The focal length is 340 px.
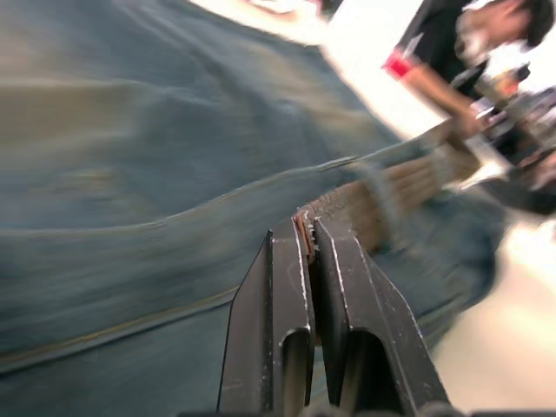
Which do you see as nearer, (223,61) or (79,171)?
(79,171)

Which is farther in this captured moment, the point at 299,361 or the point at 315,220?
the point at 315,220

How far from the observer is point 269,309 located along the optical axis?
0.064 m

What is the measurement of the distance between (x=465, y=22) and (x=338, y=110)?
1183mm

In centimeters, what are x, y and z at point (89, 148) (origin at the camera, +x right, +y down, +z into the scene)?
(-8.8, -2.7, 16.0)

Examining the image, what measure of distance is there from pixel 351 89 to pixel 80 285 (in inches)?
16.45

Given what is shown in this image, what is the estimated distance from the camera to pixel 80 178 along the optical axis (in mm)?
147

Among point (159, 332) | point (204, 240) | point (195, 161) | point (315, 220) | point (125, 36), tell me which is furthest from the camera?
point (125, 36)

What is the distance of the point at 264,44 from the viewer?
39.9cm

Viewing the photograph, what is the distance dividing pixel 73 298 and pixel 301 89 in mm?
303

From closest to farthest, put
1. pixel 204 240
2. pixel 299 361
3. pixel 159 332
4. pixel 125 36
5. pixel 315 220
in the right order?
pixel 299 361 → pixel 315 220 → pixel 159 332 → pixel 204 240 → pixel 125 36

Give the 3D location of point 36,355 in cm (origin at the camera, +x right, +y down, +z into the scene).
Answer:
(-7.2, 4.5, 10.1)

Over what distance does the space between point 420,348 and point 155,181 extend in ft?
0.470

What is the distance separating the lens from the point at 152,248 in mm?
129

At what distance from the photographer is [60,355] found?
104 mm

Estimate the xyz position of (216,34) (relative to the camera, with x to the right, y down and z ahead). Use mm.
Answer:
(-60, -170, 335)

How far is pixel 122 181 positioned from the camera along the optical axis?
15.8 cm

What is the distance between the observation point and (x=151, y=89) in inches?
8.31

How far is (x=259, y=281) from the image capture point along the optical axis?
0.072 m

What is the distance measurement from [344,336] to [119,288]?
0.086m

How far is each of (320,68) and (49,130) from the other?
0.361 metres

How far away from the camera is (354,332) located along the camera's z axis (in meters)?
0.060

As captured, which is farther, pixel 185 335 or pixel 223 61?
pixel 223 61
